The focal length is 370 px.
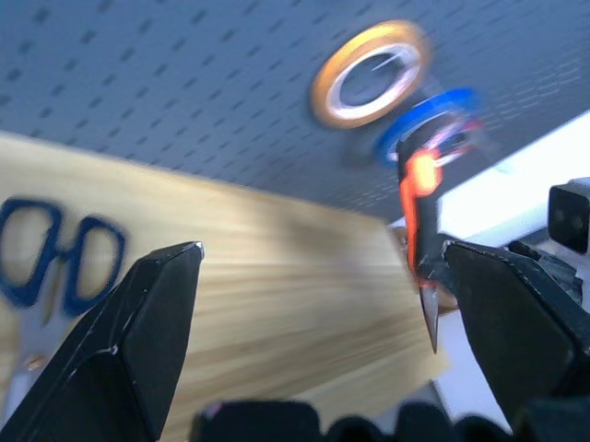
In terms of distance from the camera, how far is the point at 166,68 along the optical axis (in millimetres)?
248

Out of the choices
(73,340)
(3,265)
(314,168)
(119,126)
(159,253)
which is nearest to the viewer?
(73,340)

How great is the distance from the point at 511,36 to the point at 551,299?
1.158 feet

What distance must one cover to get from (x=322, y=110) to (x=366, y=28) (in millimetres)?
85

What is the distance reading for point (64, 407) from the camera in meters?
0.054

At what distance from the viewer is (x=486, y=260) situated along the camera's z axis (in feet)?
0.287

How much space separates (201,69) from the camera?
0.838ft

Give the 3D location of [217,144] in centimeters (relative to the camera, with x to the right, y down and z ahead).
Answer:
(-7.3, -7.4, 33.7)

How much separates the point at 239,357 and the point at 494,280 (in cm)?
27.5

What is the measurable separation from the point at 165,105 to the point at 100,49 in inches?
2.44

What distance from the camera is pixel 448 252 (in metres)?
0.109

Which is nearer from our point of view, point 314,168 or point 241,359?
point 241,359

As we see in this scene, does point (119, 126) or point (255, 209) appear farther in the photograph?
point (255, 209)

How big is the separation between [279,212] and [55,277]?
0.893ft

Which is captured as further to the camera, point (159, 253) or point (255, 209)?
point (255, 209)

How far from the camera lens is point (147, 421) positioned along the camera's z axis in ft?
0.222

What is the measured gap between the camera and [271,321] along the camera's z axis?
0.367m

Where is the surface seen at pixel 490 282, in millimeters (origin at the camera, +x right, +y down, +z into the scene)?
(46, 14, 85)

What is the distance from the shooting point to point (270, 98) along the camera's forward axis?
302 mm

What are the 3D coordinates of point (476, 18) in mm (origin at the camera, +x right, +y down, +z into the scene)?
(147, -167, 292)

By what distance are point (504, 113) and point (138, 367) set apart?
1.704ft

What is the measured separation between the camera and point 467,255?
97mm

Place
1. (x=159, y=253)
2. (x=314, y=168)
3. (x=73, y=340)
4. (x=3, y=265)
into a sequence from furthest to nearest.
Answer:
(x=314, y=168) > (x=3, y=265) > (x=159, y=253) > (x=73, y=340)
